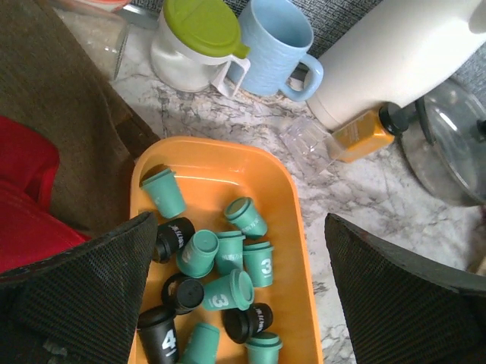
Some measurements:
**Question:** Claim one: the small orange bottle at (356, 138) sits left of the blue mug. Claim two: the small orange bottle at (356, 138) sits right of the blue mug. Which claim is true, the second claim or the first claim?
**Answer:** The second claim

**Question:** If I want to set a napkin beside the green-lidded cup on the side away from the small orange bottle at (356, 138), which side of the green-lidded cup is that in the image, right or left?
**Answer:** Left

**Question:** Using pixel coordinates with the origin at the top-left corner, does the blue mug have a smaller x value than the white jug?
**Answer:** Yes

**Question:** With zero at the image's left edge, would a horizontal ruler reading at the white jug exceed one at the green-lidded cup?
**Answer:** Yes

